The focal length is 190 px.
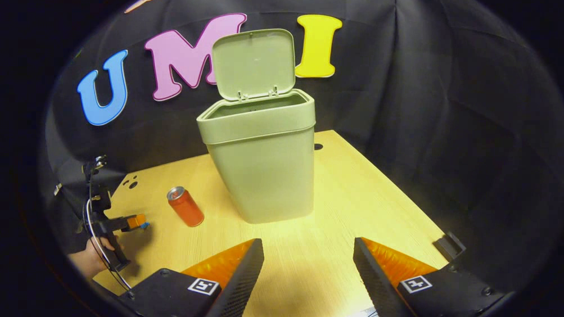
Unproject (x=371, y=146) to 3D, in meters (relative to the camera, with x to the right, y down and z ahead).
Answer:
(0.451, -0.071, 0.838)

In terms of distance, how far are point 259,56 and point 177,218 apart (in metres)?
0.530

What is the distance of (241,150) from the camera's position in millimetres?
288

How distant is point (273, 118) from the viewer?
0.261 meters

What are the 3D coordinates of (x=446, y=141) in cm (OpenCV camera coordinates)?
(57.1, -7.9, 43.5)

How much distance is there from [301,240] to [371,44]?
2.599 ft

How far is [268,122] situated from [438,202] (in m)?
0.726

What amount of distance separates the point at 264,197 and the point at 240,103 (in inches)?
9.79

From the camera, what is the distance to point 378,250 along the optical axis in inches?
4.00

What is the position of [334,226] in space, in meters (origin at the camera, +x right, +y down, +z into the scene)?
(0.114, 0.173, 0.368)

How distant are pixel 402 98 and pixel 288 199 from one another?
63.9cm

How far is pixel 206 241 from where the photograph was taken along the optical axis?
364 mm

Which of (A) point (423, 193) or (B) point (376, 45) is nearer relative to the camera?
(B) point (376, 45)

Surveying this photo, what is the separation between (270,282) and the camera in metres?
0.264

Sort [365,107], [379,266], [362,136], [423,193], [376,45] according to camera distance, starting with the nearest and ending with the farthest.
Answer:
1. [379,266]
2. [376,45]
3. [423,193]
4. [365,107]
5. [362,136]

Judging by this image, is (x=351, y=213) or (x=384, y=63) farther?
(x=384, y=63)

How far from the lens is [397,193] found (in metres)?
0.414

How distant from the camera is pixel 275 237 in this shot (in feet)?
1.193

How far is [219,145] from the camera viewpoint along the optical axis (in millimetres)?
281

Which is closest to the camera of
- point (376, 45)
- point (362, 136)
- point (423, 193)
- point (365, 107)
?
point (376, 45)

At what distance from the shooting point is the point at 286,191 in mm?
351

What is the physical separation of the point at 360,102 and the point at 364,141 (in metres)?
0.260

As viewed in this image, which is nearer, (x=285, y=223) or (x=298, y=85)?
(x=285, y=223)
